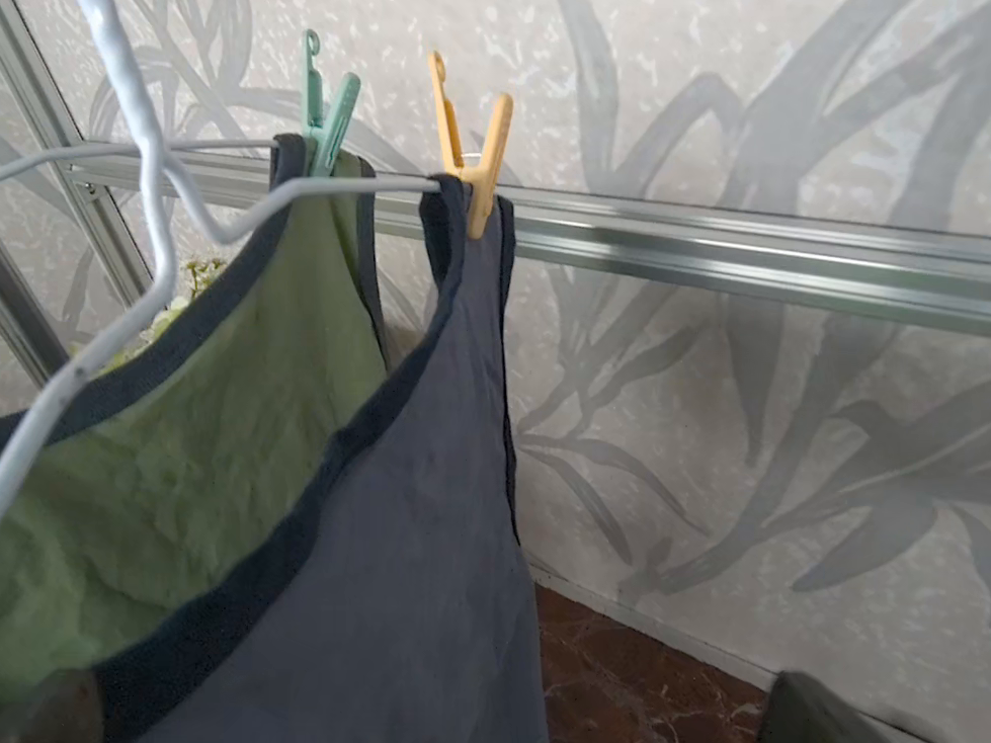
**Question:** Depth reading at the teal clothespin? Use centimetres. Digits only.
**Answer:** 38.1

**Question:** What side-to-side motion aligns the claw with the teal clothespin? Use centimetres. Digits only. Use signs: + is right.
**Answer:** -6.1

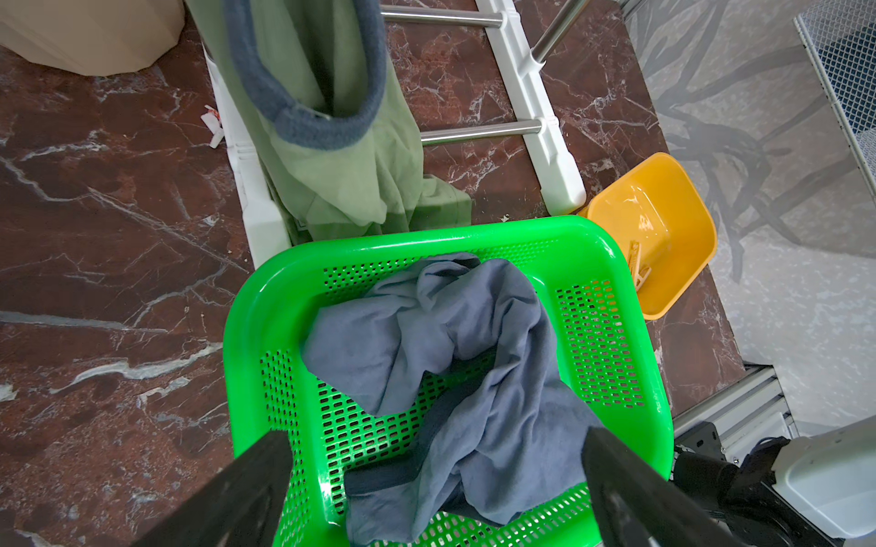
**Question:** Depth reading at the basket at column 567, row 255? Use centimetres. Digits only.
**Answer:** 35.5

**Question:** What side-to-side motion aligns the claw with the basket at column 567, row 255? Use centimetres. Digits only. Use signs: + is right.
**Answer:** 15.2

